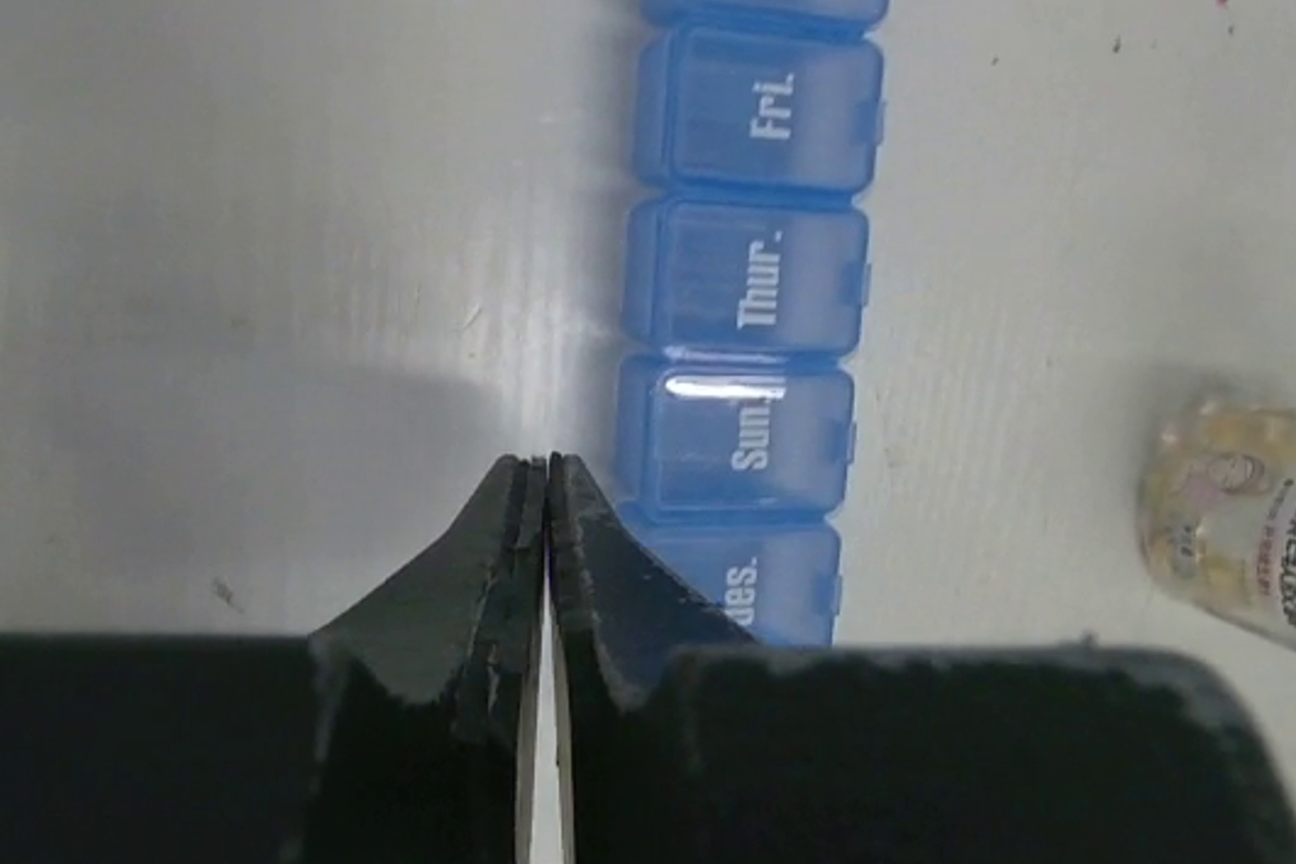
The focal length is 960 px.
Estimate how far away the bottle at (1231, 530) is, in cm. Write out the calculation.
True span ≈ 4.8 cm
Opposite edges: (1231, 399), (1231, 621)
Span in the image = 621 − 399 = 222 px
Distance = focal length × true span / span in the image = 960 × 4.8 / 222 = 20.8 cm
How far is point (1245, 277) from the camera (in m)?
0.213
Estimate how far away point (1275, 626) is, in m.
0.188
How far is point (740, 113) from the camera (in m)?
0.156
